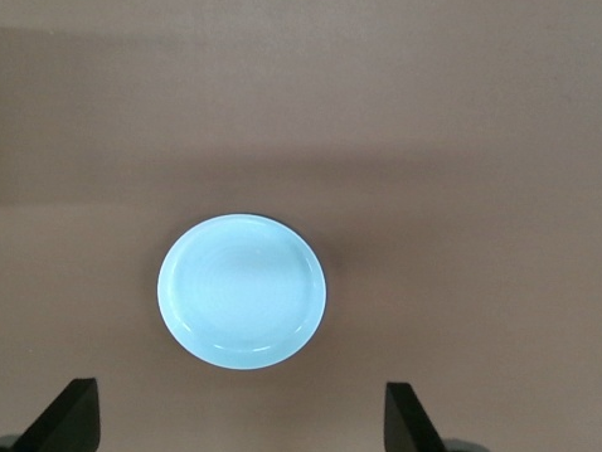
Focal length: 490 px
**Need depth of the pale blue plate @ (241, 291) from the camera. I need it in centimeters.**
About 55.7 centimeters

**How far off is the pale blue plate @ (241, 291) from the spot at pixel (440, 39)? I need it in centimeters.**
About 34.0 centimeters

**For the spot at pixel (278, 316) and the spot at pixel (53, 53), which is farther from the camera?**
The spot at pixel (278, 316)

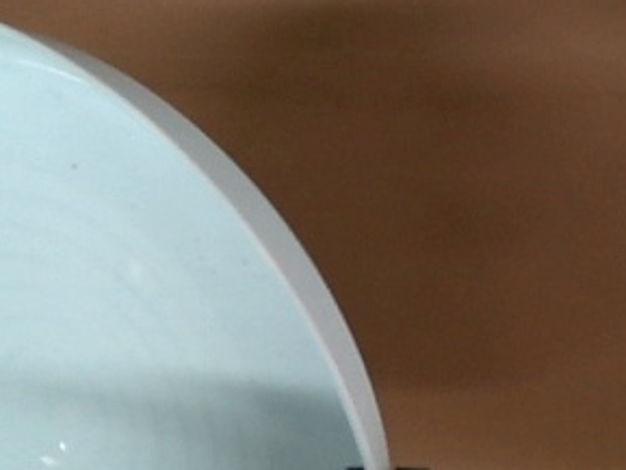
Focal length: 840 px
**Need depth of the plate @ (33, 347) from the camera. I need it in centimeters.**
About 21.9 centimeters

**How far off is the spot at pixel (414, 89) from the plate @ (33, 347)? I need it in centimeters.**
About 21.7 centimeters

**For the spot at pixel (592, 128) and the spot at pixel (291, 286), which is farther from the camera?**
The spot at pixel (592, 128)

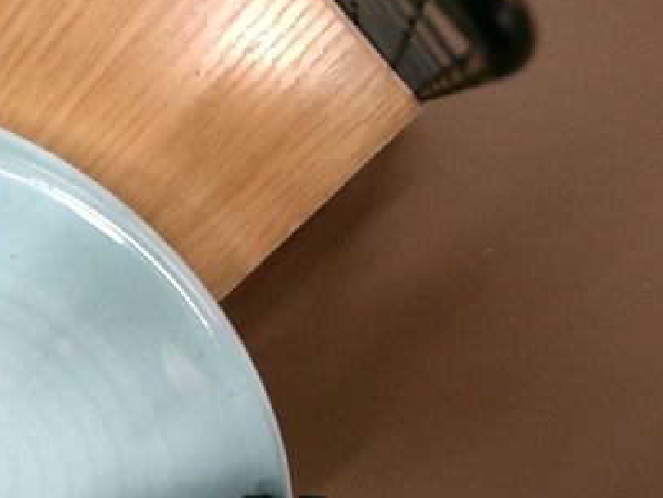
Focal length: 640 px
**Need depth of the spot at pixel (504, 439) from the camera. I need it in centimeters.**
About 32.3 centimeters

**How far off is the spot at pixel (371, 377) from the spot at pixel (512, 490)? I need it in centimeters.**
About 10.0 centimeters

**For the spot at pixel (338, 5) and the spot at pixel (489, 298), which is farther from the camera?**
The spot at pixel (489, 298)

